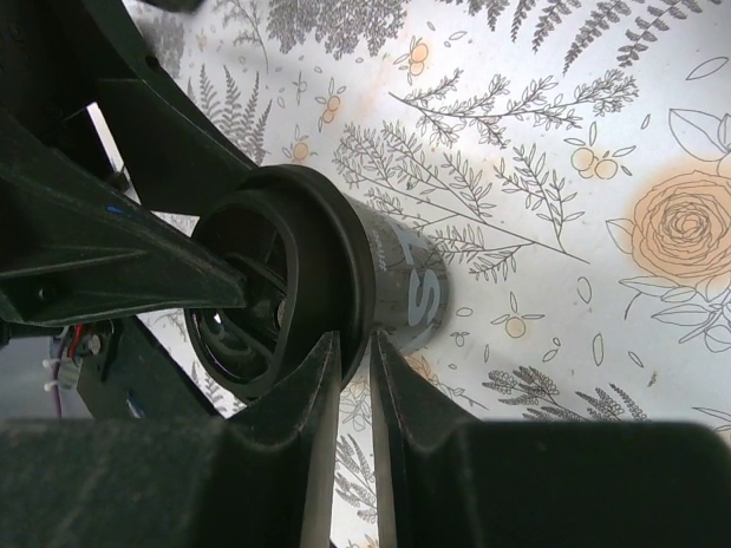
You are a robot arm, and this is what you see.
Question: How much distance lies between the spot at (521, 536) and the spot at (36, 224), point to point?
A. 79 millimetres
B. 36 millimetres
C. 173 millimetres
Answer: C

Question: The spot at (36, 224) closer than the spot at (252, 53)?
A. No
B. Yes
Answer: B

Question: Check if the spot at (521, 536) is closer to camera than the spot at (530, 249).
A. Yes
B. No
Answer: A

